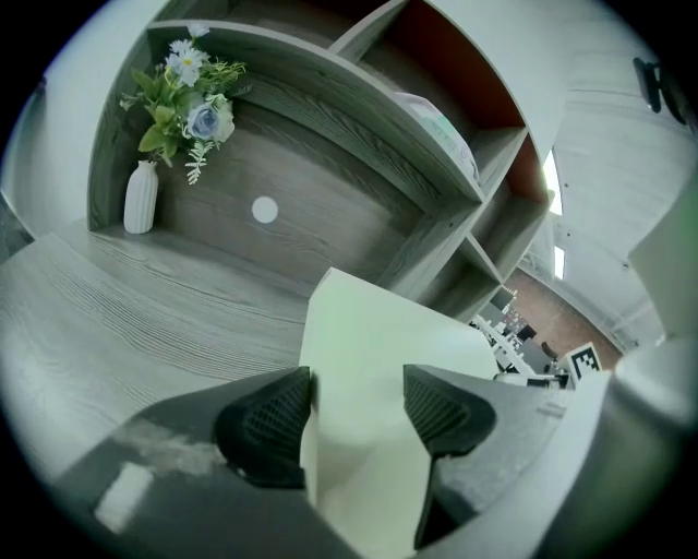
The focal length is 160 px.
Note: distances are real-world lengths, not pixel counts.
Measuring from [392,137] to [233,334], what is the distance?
0.375 meters

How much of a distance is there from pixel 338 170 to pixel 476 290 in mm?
471

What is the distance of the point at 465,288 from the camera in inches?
17.66

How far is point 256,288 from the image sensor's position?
0.267 meters

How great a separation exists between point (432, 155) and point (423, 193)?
116mm

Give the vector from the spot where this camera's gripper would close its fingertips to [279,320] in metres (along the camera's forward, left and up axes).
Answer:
(0.131, 0.124, -0.004)

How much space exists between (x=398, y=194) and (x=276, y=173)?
9.54 inches

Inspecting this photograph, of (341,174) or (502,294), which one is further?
(502,294)

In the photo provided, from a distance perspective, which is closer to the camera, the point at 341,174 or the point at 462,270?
the point at 341,174

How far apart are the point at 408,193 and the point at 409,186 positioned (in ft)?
0.052

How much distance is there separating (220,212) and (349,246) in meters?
0.272

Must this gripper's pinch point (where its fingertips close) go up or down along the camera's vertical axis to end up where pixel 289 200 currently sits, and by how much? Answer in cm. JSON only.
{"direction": "up", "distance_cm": 21.0}

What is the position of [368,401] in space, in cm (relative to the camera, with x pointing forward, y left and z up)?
(8.5, -0.8, -6.9)

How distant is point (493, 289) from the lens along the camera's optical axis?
37.1cm

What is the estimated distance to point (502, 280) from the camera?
35.1 centimetres

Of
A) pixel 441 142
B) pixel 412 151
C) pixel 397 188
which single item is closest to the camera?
pixel 441 142

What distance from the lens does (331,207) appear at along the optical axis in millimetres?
302

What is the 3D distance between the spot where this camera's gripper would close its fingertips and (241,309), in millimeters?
202

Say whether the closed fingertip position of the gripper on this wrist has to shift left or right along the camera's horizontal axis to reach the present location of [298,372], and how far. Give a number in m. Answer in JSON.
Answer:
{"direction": "left", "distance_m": 0.039}

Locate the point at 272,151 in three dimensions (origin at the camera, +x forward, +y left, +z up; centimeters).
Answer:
(22.2, 14.2, 23.1)

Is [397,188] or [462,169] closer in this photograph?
[462,169]

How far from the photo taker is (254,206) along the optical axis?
0.265 metres

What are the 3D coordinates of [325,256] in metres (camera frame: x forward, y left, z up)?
(0.352, 0.062, 0.061)

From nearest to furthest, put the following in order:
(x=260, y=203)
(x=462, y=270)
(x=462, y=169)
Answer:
(x=462, y=169) < (x=260, y=203) < (x=462, y=270)

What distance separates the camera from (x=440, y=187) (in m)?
0.289

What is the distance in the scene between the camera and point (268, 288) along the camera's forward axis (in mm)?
285

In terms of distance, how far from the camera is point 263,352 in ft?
0.604
